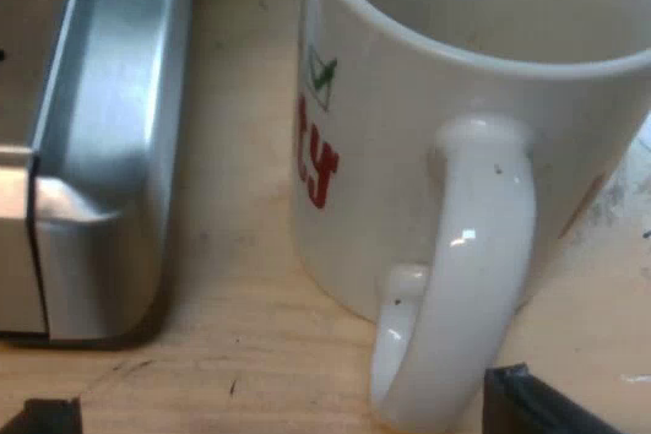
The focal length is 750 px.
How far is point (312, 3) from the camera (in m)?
0.154
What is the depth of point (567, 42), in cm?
19.2
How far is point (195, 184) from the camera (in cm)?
24.0
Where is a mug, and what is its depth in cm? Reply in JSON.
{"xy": [394, 146], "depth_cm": 15.5}
